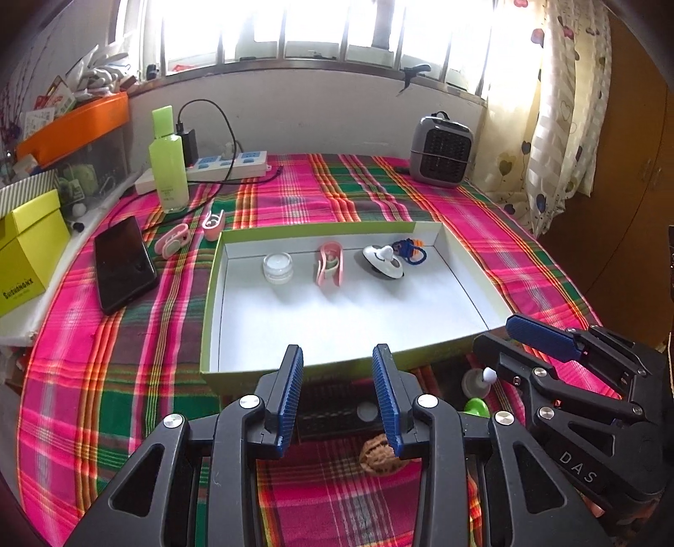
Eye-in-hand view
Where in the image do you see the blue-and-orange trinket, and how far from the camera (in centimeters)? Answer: (x=410, y=251), 27 cm
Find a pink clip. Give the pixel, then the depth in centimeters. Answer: (x=331, y=269), 23 cm
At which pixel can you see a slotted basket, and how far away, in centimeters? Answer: I can't spot any slotted basket.
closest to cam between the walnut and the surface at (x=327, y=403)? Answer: Of the walnut and the surface at (x=327, y=403), the lower depth value goes to the walnut.
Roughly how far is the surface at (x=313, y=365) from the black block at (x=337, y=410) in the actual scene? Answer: The segment joining the surface at (x=313, y=365) and the black block at (x=337, y=410) has a length of 3 cm.
